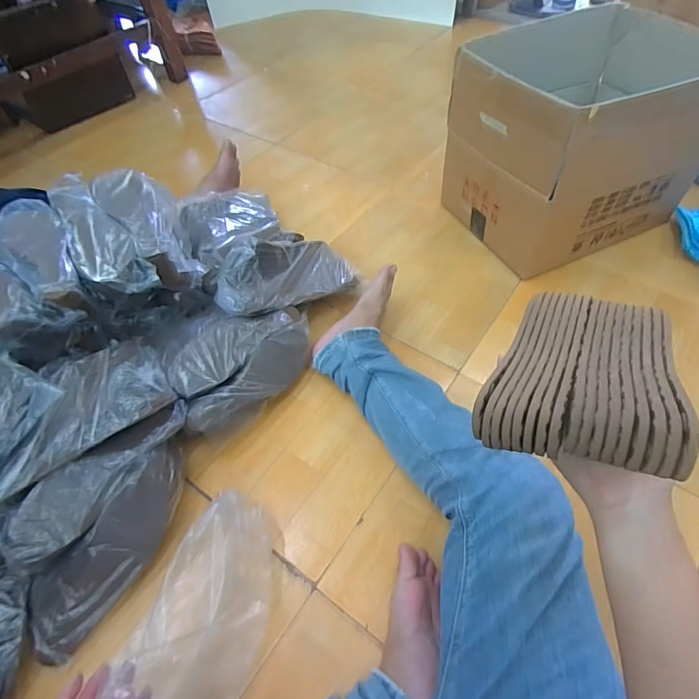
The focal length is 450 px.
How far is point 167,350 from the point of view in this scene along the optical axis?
71.5 centimetres

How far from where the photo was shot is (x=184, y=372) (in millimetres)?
682

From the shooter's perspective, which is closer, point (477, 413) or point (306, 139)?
point (477, 413)

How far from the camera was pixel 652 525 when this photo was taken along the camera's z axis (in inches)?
10.74

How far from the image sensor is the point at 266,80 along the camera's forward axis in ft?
5.00

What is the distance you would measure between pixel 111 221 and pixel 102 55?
102.2 cm

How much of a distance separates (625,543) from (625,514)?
0.02m

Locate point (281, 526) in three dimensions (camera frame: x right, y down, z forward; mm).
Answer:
(-96, 252, 650)

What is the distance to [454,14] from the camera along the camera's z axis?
1746 millimetres

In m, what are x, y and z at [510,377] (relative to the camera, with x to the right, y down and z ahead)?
(0.106, 0.018, 0.287)

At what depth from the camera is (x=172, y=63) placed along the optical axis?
149.1cm

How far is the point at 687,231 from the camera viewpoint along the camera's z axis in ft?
2.94

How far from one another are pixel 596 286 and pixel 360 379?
54.2 cm

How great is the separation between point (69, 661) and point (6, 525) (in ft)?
0.60

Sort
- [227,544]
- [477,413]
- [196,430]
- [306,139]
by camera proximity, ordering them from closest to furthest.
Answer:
[477,413] → [227,544] → [196,430] → [306,139]

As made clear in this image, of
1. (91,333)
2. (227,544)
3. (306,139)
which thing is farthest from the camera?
(306,139)

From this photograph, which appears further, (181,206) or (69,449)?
(181,206)

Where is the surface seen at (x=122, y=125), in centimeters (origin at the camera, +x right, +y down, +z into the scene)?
(-66.1, -65.8, 130.7)

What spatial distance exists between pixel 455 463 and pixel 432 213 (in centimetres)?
68.1

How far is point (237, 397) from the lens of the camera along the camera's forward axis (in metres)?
0.70

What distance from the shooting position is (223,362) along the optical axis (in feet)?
2.31

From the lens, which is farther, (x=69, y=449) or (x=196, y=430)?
(x=196, y=430)

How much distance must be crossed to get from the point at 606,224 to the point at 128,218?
34.24 inches
